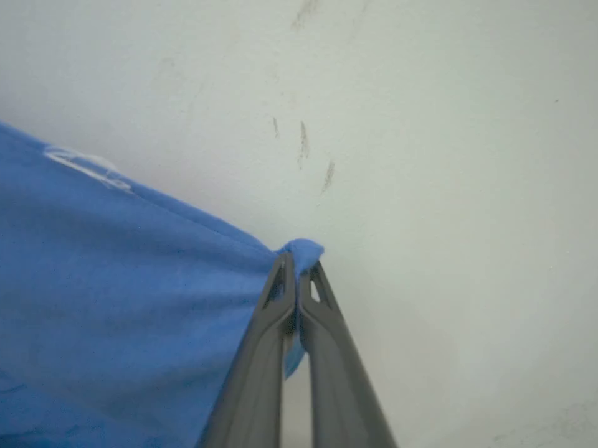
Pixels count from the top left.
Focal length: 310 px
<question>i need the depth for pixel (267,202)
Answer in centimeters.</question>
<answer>16.5cm.</answer>
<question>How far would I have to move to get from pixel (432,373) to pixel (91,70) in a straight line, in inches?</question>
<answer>10.9in.</answer>
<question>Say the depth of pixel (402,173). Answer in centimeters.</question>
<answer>15.1cm.</answer>
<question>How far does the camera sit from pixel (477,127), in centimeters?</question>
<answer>13.8cm.</answer>
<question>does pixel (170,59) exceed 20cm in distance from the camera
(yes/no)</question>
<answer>No.</answer>
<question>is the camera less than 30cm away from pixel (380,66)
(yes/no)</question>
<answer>Yes.</answer>
